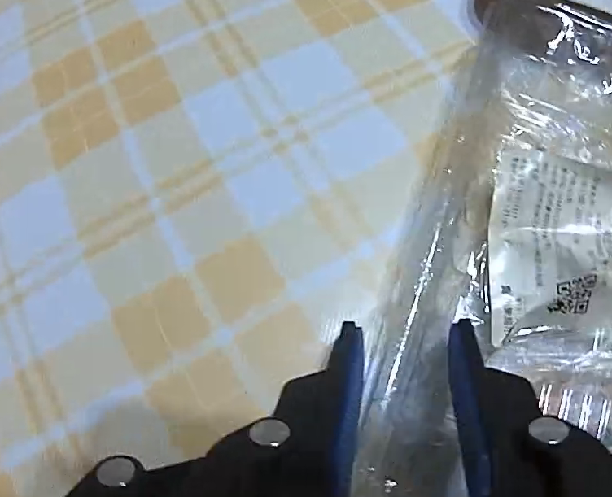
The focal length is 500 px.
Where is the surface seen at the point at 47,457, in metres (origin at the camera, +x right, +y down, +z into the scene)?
(-0.077, 0.060, 0.123)

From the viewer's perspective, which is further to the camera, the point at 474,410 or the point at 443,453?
the point at 443,453

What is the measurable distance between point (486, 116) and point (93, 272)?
0.448ft

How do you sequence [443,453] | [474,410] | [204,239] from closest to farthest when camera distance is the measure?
[474,410], [443,453], [204,239]

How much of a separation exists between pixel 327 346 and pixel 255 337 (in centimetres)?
1.9

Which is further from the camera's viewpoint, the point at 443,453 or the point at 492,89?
the point at 492,89

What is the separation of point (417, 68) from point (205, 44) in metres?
0.08

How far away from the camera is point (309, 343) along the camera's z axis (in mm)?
134

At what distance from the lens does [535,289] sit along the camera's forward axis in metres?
0.13

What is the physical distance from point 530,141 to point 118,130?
13.9 cm

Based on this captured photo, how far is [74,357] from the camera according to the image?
13.3 centimetres

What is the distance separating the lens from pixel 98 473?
7.3 cm

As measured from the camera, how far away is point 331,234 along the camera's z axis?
14.5cm

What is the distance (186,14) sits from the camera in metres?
0.18

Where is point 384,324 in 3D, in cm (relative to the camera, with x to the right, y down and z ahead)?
(2.1, 2.1, 13.5)

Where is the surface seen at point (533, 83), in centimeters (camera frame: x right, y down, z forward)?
(8.2, -6.1, 16.3)

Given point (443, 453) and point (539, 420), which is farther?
point (443, 453)

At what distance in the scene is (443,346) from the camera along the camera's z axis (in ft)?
0.43

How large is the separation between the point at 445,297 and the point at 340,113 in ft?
0.22

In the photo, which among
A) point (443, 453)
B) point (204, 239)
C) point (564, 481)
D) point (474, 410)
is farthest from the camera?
point (204, 239)

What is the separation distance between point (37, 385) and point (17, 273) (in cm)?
3.6

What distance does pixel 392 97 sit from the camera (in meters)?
0.16

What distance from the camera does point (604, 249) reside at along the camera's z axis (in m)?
0.14
